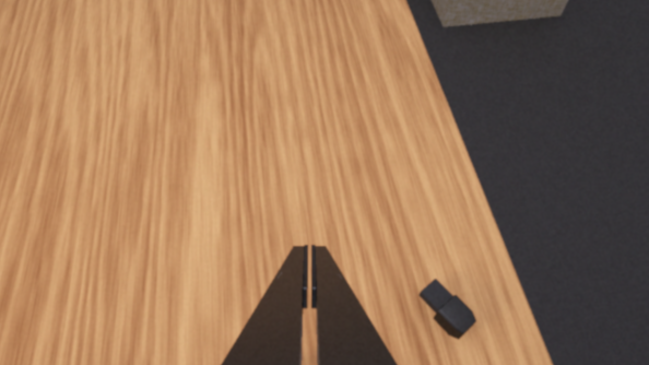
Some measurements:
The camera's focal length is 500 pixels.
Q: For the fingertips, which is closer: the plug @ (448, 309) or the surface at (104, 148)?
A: plug @ (448, 309)
